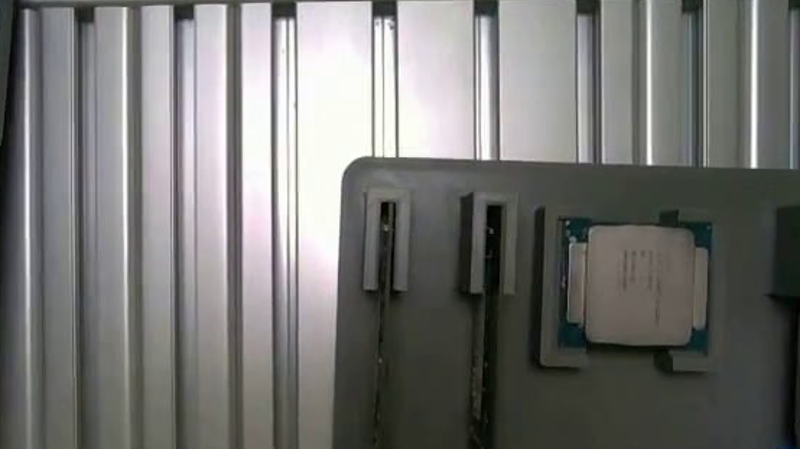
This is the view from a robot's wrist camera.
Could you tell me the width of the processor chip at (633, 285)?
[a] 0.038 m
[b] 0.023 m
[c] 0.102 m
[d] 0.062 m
[a]
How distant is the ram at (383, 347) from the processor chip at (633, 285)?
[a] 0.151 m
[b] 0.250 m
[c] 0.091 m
[c]
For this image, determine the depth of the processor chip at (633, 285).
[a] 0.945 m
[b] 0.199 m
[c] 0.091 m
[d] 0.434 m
[b]
